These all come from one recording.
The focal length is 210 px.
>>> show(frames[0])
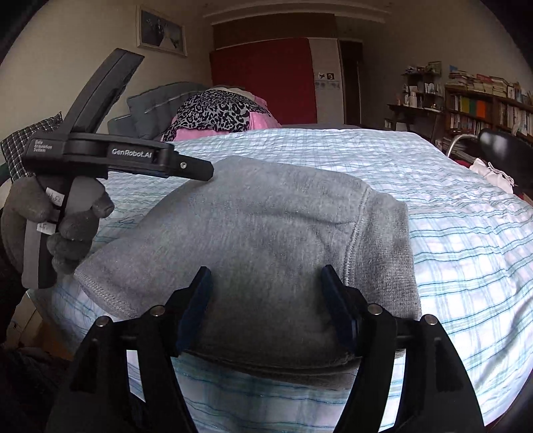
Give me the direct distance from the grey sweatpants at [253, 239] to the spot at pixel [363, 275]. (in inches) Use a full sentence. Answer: As the crow flies, the grey sweatpants at [253, 239] to the spot at pixel [363, 275] is 3.0in.
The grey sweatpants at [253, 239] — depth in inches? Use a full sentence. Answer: From where the picture was taken, the grey sweatpants at [253, 239] are about 5.5in away.
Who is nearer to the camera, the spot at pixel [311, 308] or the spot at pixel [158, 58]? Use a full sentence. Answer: In the comparison between the spot at pixel [311, 308] and the spot at pixel [158, 58], the closer to the camera is the spot at pixel [311, 308].
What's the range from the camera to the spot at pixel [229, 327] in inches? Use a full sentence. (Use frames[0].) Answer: From the look of it, the spot at pixel [229, 327] is 3.9in from the camera.
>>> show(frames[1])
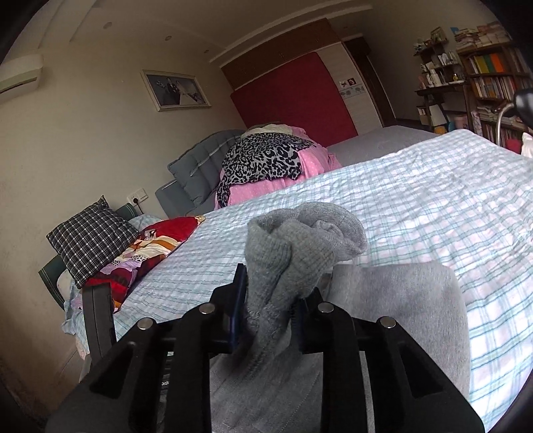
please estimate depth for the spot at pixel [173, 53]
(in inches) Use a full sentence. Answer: The spot at pixel [173, 53] is at a depth of 79.6in.
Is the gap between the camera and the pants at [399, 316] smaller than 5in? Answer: nope
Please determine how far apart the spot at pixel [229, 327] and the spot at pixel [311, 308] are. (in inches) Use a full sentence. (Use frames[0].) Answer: The distance from the spot at pixel [229, 327] to the spot at pixel [311, 308] is 1.8in.
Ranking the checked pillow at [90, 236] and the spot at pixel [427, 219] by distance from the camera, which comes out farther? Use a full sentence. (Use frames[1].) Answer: Depth comparison of the checked pillow at [90, 236] and the spot at pixel [427, 219]: the farther is the checked pillow at [90, 236].
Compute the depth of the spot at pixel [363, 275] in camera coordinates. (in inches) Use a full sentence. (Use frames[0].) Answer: The estimated depth of the spot at pixel [363, 275] from the camera is 4.2in.
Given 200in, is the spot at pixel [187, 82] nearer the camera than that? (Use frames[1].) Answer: yep
